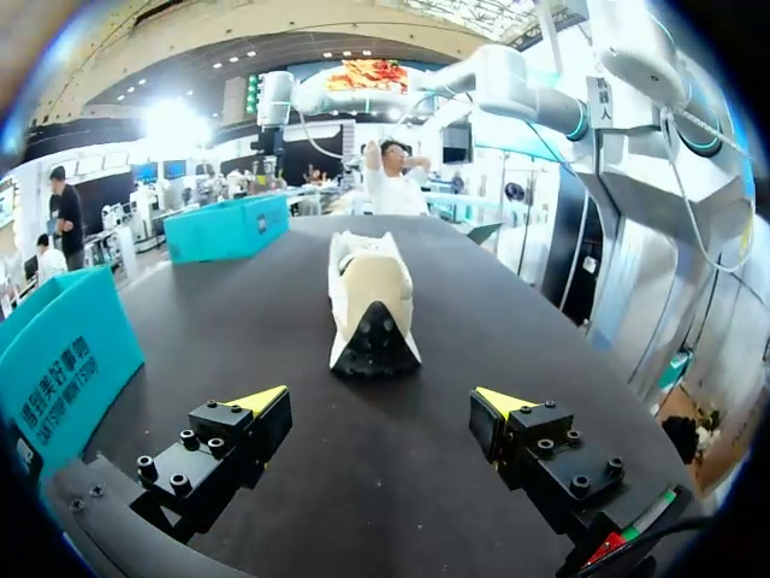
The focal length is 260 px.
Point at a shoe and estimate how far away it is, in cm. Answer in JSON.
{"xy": [369, 295], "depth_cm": 21.1}
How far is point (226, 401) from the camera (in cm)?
20.1
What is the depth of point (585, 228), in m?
1.416
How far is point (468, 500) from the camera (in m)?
0.129
